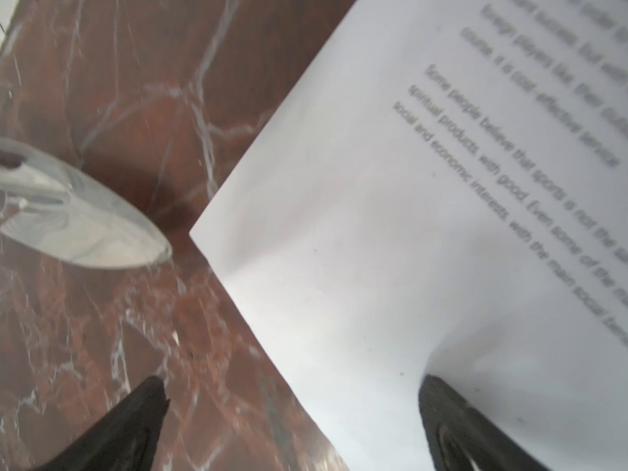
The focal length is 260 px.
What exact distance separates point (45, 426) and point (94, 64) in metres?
0.282

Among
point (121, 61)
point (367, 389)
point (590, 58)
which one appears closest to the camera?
point (590, 58)

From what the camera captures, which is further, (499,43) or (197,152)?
(197,152)

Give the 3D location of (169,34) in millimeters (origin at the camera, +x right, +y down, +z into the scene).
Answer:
(-70, -91, 122)

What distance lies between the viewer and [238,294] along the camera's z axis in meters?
0.123

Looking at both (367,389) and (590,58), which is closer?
(590,58)

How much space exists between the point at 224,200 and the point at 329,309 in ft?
0.217

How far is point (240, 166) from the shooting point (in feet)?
0.380

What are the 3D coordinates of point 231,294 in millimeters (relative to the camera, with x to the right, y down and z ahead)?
(-40, 27, 125)

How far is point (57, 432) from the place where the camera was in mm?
203

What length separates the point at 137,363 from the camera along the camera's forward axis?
15.6cm

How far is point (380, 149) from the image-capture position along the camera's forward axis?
96mm

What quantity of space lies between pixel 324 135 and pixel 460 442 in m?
0.099

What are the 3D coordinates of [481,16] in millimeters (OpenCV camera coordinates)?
(48, -60, 83)

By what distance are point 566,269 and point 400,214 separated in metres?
0.047

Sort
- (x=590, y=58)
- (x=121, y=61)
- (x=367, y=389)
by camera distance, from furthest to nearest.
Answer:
(x=121, y=61) → (x=367, y=389) → (x=590, y=58)

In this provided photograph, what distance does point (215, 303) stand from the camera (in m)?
0.129

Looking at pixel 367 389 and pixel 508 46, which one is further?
pixel 367 389

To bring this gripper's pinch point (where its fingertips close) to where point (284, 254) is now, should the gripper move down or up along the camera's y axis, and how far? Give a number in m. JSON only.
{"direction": "up", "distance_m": 0.043}

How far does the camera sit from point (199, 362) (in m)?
0.137

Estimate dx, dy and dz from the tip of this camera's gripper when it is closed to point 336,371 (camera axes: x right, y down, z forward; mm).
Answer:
(19, 2, 17)

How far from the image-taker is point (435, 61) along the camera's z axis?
0.088 m

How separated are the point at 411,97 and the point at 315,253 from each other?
6.1cm

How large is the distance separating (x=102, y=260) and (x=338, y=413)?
0.138 m

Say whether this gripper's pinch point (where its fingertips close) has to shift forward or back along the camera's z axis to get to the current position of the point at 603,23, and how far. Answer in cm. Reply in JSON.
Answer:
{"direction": "back", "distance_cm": 1.8}

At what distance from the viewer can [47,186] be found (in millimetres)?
135

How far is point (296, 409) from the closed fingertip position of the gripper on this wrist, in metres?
0.034
